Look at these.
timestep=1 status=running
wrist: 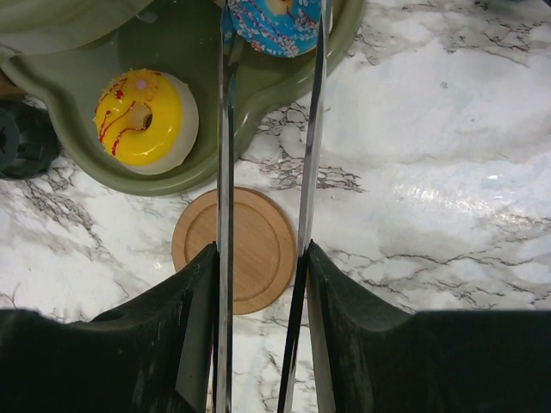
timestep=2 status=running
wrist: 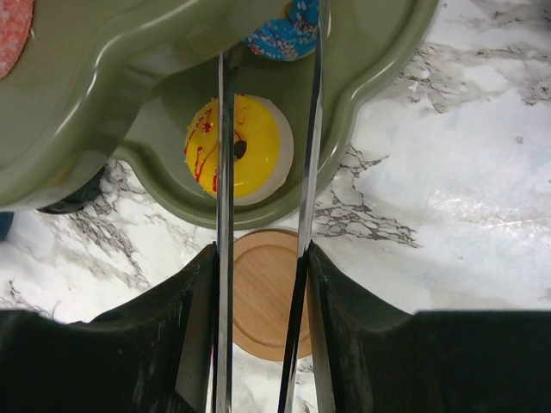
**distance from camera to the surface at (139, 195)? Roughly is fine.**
The depth is 26 centimetres.

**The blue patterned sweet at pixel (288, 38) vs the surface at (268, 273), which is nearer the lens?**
That's the blue patterned sweet at pixel (288, 38).

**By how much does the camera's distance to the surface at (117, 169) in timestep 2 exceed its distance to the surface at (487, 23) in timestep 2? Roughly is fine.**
It's 7 centimetres deeper.

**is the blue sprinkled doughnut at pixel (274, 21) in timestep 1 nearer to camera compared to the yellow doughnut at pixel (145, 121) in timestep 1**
yes

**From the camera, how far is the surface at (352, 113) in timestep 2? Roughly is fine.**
Approximately 20 centimetres.

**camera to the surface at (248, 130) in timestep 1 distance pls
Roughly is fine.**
22 centimetres, roughly.

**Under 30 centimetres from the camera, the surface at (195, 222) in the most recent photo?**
yes

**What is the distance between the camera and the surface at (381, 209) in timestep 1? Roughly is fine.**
It's 22 centimetres away.

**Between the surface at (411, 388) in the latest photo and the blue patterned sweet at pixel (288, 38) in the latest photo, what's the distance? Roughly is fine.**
Approximately 18 centimetres.

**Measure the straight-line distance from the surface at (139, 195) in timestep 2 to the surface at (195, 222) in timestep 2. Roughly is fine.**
~6 centimetres

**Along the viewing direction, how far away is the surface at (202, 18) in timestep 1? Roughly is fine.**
About 23 centimetres from the camera.

